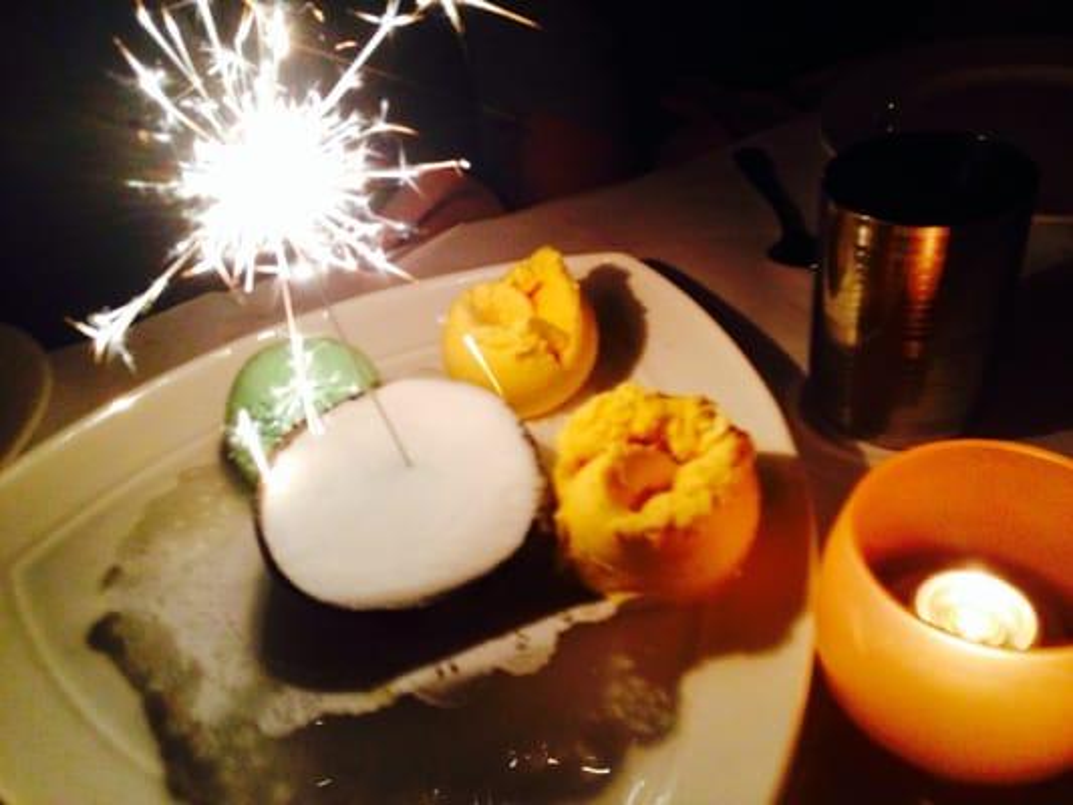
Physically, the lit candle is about 3.7 cm in length.
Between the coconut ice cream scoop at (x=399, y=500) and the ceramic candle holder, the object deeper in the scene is the coconut ice cream scoop.
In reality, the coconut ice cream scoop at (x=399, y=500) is 9.7 cm wide.
